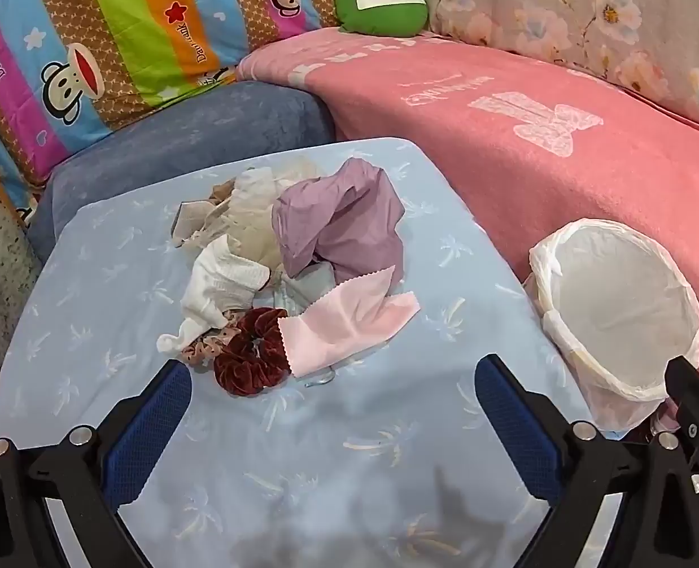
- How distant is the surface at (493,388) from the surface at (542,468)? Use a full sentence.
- The surface at (542,468) and the surface at (493,388) sit about 3.5 cm from each other.
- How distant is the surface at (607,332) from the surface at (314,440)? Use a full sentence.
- The surface at (314,440) and the surface at (607,332) sit about 48.0 cm from each other.
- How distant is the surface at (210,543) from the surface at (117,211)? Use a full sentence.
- The surface at (117,211) and the surface at (210,543) sit about 53.7 cm from each other.
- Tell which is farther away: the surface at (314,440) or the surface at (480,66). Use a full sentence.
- Comparing the surface at (314,440) with the surface at (480,66), the object at greater depth is the surface at (480,66).
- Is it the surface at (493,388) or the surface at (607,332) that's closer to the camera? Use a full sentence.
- Weighing the surface at (493,388) against the surface at (607,332) for camera distance, the nearer is the surface at (493,388).
